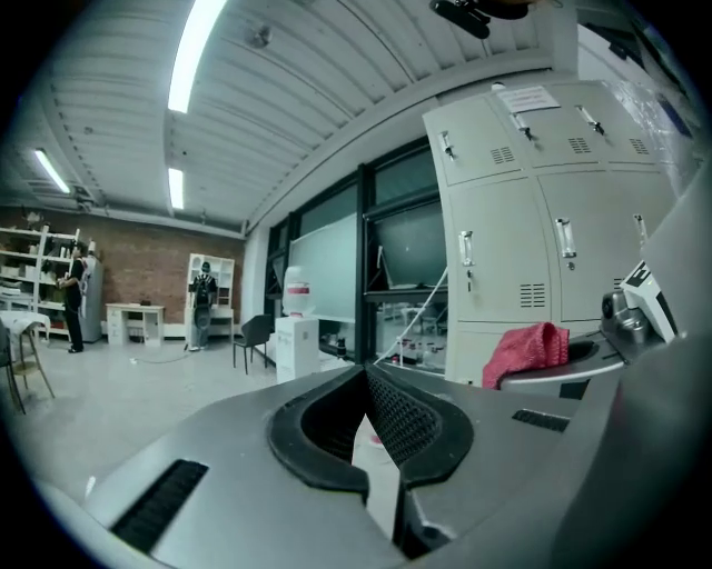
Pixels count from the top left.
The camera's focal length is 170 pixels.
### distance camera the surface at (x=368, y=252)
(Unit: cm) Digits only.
164.9

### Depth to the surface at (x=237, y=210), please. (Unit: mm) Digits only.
2942

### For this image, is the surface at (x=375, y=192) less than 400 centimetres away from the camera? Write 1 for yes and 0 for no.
1

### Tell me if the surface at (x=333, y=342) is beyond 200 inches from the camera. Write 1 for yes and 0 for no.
0

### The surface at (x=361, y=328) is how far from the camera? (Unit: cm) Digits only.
153.3

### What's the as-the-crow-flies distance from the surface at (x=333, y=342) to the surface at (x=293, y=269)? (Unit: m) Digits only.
1.110

